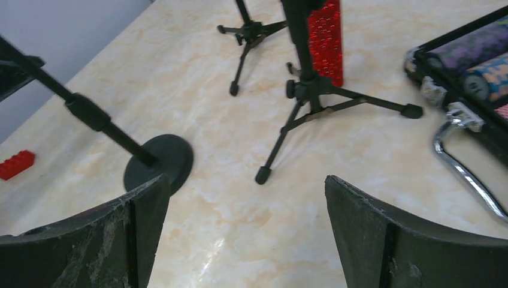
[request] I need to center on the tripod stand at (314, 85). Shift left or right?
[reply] Hmm, right.
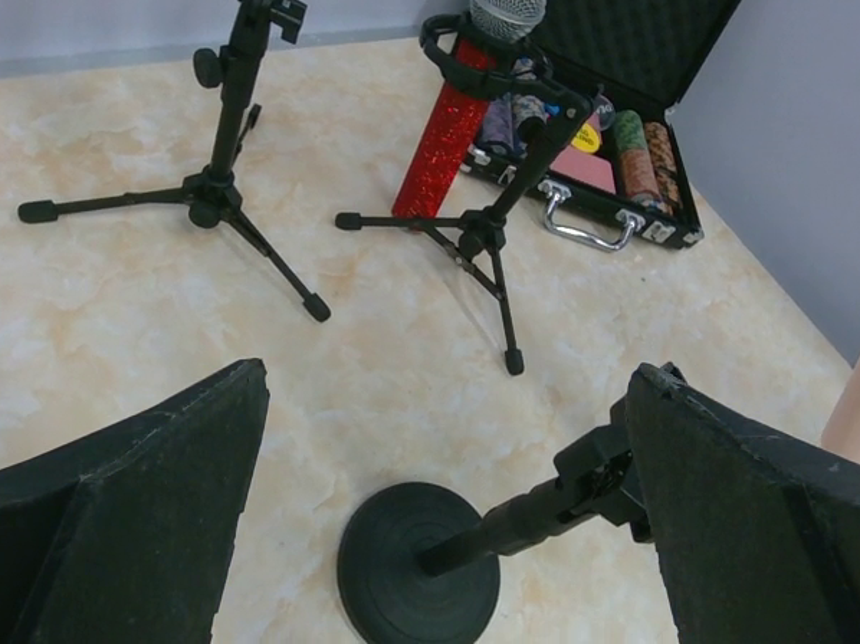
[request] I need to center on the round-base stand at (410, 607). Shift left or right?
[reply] Hmm, left.
